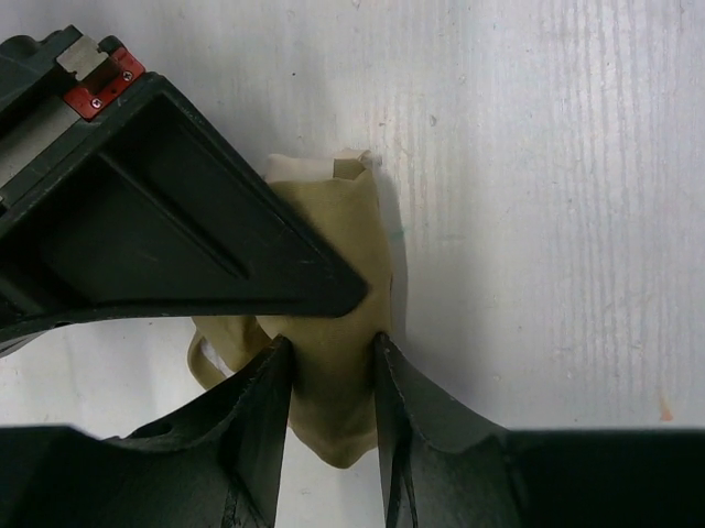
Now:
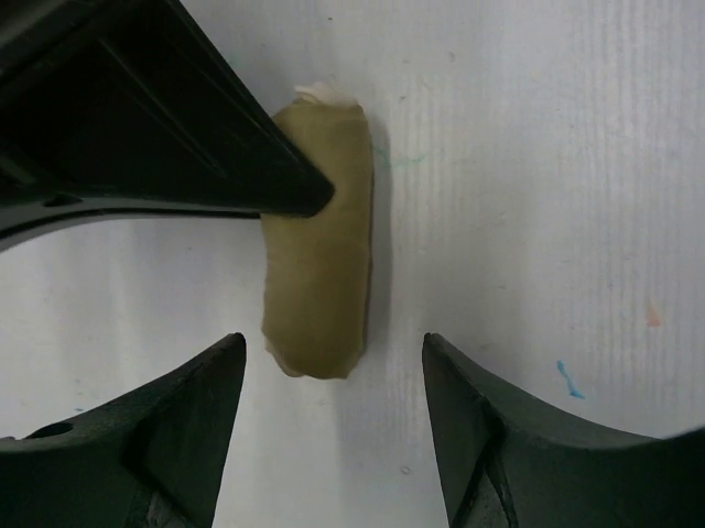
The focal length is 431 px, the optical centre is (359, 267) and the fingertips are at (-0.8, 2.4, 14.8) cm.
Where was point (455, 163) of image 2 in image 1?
[441, 238]
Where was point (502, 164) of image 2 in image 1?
[494, 241]
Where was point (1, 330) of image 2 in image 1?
out of view
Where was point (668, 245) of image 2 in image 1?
[680, 334]
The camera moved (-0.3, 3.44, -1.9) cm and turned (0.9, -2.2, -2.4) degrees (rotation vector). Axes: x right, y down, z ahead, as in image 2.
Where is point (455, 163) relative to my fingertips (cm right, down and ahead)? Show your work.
In image 1: (441, 238)
Lens distortion: small
Corrected for the turn = (441, 238) rotated by (-0.9, 2.2, 2.4) degrees = (459, 248)
Disparity in y = 248 − 163 = 85 px
Pixels from centre = 248 − 267 = -19 px
Depth = (focal length × move down − pixels from centre × move ahead) / disparity = (431 × 3.44 − (-19) × (-1.9)) / 85 = (1482.64 − 36.1) / 85 = 1446.54 / 85 = 17.0 cm
Right of the camera = (x − centre x) × depth / focal length = (455 − 359) × 17.0 / 431 = 3.8 cm
Down from the camera = (y − centre y) × depth / focal length = (163 − 267) × 17.0 / 431 = -4.1 cm
Offset = (right, down, depth) − fingertips = (3.8, -4.1, 17.0) − (-0.8, 2.4, 14.8) = (4.6, -6.5, 2.2) cm
Between the fingers? no
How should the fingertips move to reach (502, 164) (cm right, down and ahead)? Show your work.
In image 1: (494, 241)
Lens distortion: small
Corrected for the turn = (494, 241) rotated by (-0.9, 2.2, 2.4) degrees = (513, 254)
Disparity in y = 254 − 164 = 90 px
Pixels from centre = 254 − 267 = -13 px
Depth = (focal length × move down − pixels from centre × move ahead) / disparity = (431 × 3.44 − (-13) × (-1.9)) / 90 = (1482.64 − 24.7) / 90 = 1457.94 / 90 = 16.2 cm
Right of the camera = (x − centre x) × depth / focal length = (502 − 359) × 16.2 / 431 = 5.4 cm
Down from the camera = (y − centre y) × depth / focal length = (164 − 267) × 16.2 / 431 = -3.9 cm
Offset = (right, down, depth) − fingertips = (5.4, -3.9, 16.2) − (-0.8, 2.4, 14.8) = (6.2, -6.3, 1.4) cm
Between the fingers? no
